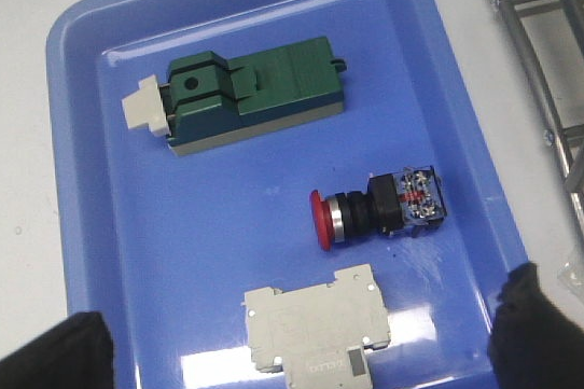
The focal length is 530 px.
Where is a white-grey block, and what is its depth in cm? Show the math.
Location: (317, 335)
Opposite edges: (252, 363), (389, 330)
Size in the image = sqrt((389 - 252)^2 + (363 - 330)^2) = 141 px
Physical size ≈ 7.5 cm
Distance = focal length * physical size / size in the image = 530 * 7.5 / 141 = 28.2 cm
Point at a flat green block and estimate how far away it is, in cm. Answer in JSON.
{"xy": [247, 95], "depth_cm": 33.1}
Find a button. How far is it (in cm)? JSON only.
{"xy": [381, 207], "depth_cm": 30.5}
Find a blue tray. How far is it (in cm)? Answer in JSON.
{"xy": [117, 254], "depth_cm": 33.9}
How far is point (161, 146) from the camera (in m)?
0.361
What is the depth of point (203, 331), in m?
0.323
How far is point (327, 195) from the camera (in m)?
0.340
